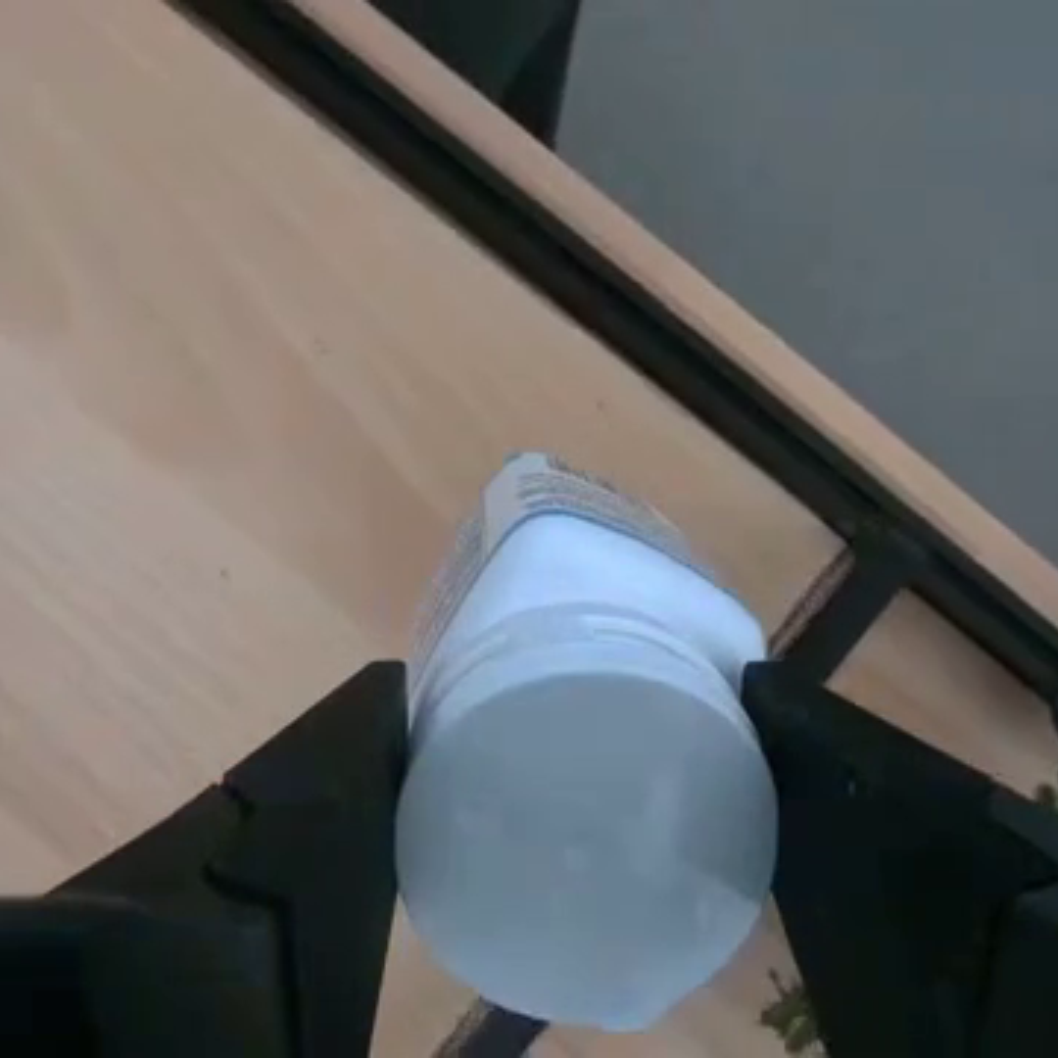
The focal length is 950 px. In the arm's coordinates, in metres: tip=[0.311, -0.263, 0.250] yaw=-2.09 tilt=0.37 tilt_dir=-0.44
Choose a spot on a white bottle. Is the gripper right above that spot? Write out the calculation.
White bottle: pixel (586, 771)
Spot straight below the gripper: (586, 696)
Gap right in the picture: about -0.002 m
Gap up in the picture: about -0.003 m
Picture right, in the arm's axes = (cos(yaw), sin(yaw)) = (cos(-2.09), sin(-2.09)) = (-0.496, -0.868)
Picture up, in the arm's axes = (-sin(yaw), cos(yaw)) = (0.868, -0.496)
Move = gap right * picture right + gap up * picture up = -0.002 * (-0.496, -0.868) + (-0.003) * (0.868, -0.496) = (-0.002, 0.003) m
New position = tip + move = (0.311, -0.263) + (-0.002, 0.003) = (0.309, -0.260) m
Length of the move = sqrt((-0.002)^2 + 0.003^2) = 0.004 m
Lined up (within 0.02 m)? 0.004 < 0.02, so yes
